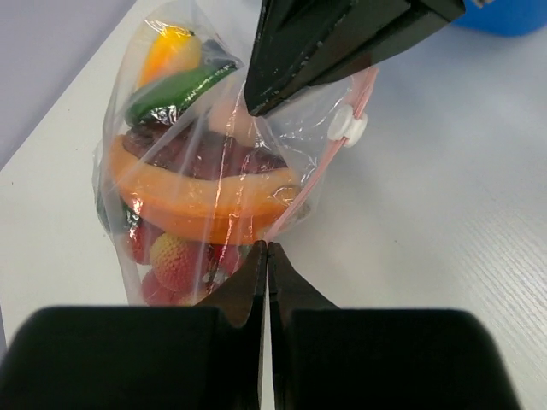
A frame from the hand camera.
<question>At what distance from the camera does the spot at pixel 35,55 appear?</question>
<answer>Roughly 18.5 inches.</answer>
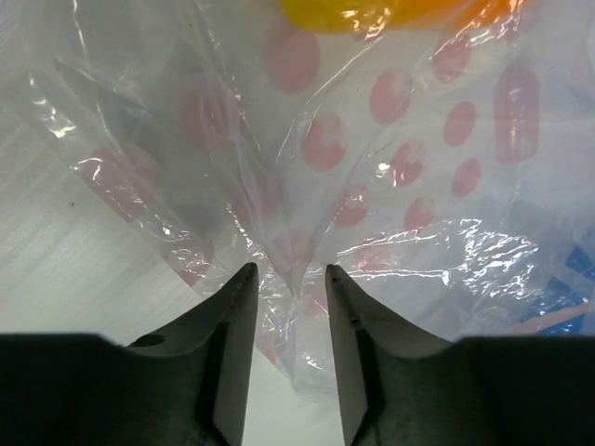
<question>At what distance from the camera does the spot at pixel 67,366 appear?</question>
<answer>Roughly 1.3 inches.</answer>
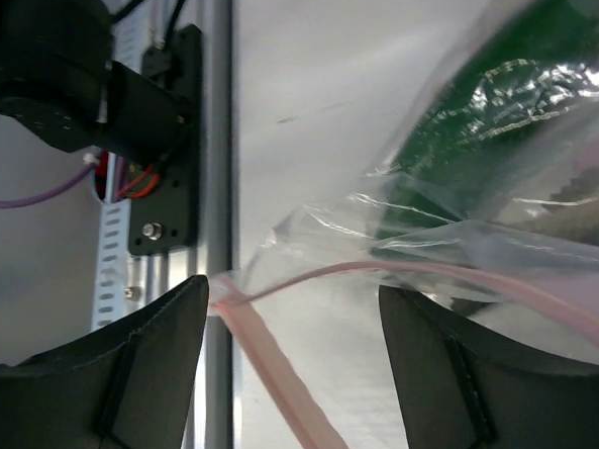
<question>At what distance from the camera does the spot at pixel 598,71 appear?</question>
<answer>Roughly 6.8 inches.</answer>
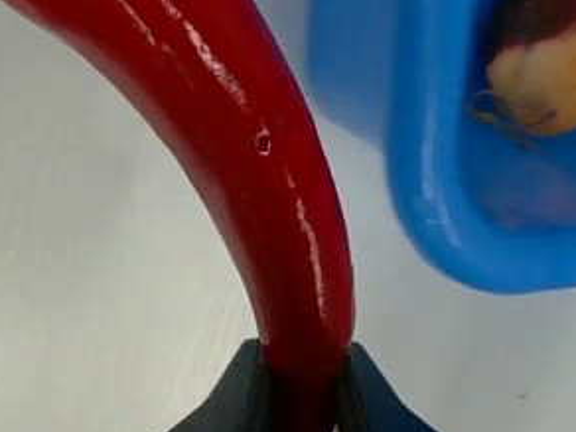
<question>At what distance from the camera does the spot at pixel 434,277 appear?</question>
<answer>Roughly 13.6 inches.</answer>
